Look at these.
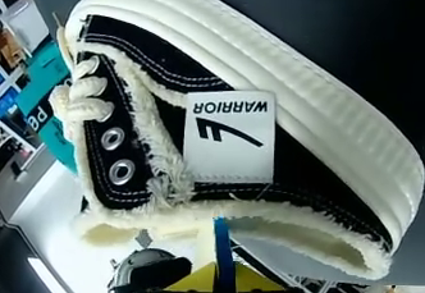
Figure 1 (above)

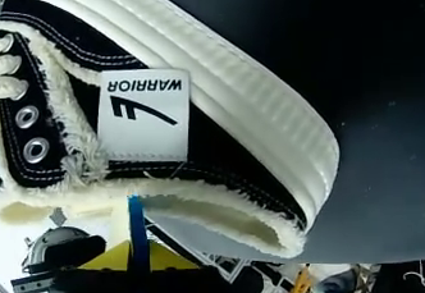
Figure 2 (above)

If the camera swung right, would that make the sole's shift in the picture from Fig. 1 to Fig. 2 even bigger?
yes
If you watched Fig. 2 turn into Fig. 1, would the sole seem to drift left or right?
right
